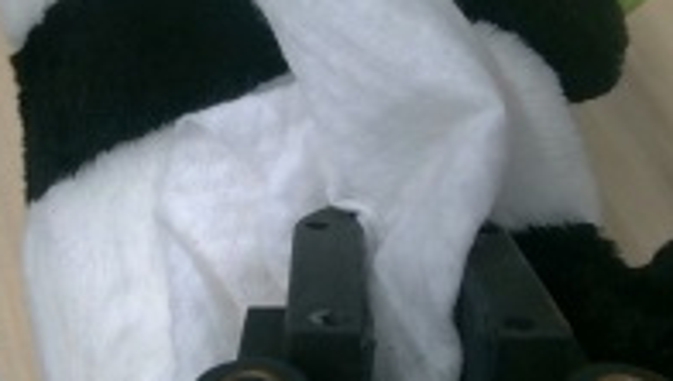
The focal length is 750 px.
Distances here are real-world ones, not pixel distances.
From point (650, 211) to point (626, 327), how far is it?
0.445ft

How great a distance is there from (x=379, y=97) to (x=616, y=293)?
0.135 feet

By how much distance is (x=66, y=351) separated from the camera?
0.440 feet

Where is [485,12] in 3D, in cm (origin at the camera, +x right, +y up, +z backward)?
(2.5, 3.1, -12.9)

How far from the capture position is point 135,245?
0.123 meters

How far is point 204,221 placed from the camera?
113 mm

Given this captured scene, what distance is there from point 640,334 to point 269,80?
0.071m

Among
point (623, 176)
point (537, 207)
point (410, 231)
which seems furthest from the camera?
point (623, 176)

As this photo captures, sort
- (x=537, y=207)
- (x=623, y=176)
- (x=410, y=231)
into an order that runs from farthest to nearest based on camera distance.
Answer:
(x=623, y=176) > (x=537, y=207) > (x=410, y=231)

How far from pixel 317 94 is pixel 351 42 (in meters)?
0.010

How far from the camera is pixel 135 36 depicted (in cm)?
14.7

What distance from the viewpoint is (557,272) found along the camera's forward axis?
10.7 cm

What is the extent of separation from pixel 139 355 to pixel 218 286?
0.023 metres

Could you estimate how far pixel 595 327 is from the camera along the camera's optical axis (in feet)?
0.315

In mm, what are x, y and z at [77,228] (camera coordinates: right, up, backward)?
(-47, -7, -134)

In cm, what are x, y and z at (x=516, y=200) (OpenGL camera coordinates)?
(2.7, -0.2, -11.2)

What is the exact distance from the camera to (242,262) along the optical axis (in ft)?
0.361

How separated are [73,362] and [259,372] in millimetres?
74

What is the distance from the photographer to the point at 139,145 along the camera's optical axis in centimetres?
13.2

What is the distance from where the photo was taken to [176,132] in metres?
0.127

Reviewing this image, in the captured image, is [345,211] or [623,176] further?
[623,176]

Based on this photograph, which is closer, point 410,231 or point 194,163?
point 410,231
